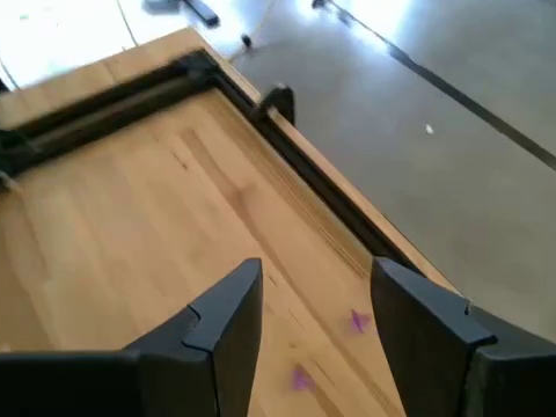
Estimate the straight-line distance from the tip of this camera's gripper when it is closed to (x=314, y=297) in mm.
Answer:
297

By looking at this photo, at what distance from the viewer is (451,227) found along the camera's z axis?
1420mm

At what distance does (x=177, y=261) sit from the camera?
1.391ft

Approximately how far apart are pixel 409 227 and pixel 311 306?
113.9cm

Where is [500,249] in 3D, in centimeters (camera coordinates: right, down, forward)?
(82.4, 15.2, 136.2)

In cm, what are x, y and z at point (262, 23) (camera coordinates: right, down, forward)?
(-9.2, -109.8, 223.2)

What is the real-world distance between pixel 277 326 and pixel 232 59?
1.925 metres

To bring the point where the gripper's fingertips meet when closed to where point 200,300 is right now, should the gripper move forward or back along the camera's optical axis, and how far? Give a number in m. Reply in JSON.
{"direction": "back", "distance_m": 0.032}

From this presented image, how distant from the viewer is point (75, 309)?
15.61 inches

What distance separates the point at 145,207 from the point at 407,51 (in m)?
1.983

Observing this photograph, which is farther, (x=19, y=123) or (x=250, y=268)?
(x=19, y=123)

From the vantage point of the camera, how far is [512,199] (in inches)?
58.23

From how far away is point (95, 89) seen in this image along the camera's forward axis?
59.1cm

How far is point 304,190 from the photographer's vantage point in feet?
1.547

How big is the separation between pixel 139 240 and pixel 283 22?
6.998 feet

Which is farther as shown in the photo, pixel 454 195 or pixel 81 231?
pixel 454 195

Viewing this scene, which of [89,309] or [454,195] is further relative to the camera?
[454,195]

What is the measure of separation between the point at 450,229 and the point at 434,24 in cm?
139.9

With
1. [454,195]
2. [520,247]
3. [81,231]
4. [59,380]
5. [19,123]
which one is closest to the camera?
[59,380]

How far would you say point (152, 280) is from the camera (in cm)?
41.2

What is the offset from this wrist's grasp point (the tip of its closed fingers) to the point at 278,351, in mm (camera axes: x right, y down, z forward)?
(-12, 121, 257)

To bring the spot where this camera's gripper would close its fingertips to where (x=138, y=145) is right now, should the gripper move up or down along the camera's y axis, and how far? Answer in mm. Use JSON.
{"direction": "up", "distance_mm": 106}

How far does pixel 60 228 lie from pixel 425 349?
47.8cm

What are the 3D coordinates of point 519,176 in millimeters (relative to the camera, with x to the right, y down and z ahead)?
(1012, -133, 1542)

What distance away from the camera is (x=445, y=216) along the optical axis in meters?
1.451

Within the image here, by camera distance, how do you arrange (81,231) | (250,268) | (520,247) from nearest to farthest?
(250,268)
(81,231)
(520,247)

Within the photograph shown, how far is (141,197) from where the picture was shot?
1.560 ft
